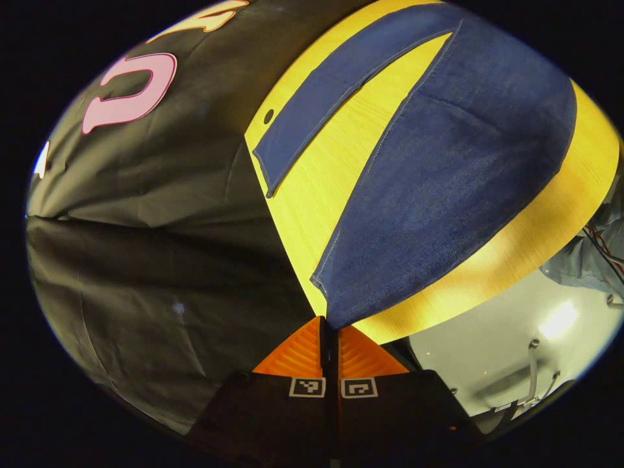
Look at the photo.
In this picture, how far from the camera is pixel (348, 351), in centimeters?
8.8 centimeters
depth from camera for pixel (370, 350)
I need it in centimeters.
8.7 centimeters
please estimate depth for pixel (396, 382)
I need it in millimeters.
51 millimeters
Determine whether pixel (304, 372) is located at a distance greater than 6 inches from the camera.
no
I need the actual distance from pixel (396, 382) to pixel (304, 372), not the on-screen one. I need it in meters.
0.040 meters
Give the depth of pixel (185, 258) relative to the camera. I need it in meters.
0.581 meters
